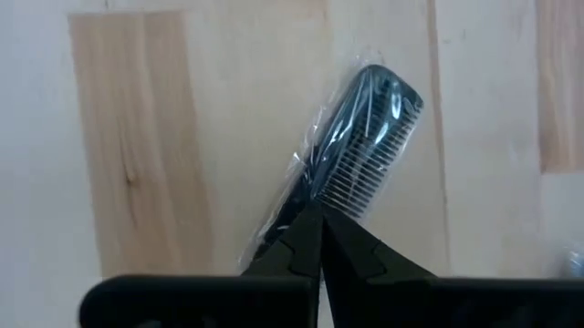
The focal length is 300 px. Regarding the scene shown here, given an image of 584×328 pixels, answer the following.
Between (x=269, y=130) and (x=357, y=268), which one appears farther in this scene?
(x=269, y=130)

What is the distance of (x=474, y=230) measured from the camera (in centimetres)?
9.9

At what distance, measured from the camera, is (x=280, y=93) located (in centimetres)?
8.3

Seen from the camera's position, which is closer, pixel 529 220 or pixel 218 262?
pixel 218 262

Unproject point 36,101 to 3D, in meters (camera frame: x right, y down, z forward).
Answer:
(-0.069, -0.017, 0.079)

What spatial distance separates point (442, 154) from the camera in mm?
93

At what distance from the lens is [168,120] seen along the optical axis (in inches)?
3.09

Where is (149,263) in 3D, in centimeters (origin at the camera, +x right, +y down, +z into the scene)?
(-4.0, 2.8, 8.3)

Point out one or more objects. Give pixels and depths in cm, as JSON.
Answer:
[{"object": "comb", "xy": [359, 137], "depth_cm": 8.8}]

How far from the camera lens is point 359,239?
0.250 ft

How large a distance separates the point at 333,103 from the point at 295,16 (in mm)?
27

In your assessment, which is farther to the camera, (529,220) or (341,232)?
(529,220)

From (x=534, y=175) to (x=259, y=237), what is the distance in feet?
0.331

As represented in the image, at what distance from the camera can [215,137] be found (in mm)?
81

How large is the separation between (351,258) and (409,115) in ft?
0.158

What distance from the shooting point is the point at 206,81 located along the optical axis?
0.079 metres

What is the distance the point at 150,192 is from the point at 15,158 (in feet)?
0.125

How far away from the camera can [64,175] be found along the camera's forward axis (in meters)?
0.077
